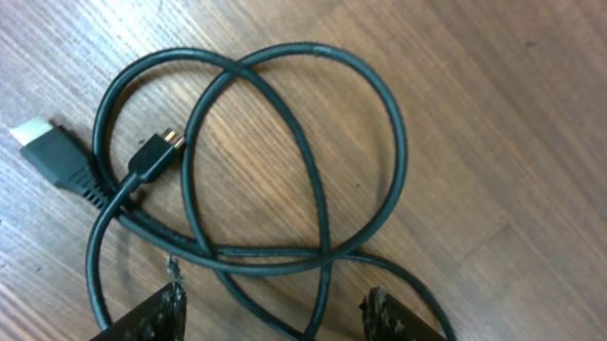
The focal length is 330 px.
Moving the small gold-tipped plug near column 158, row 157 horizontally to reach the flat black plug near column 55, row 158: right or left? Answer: left
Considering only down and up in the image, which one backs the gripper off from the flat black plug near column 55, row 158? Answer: down
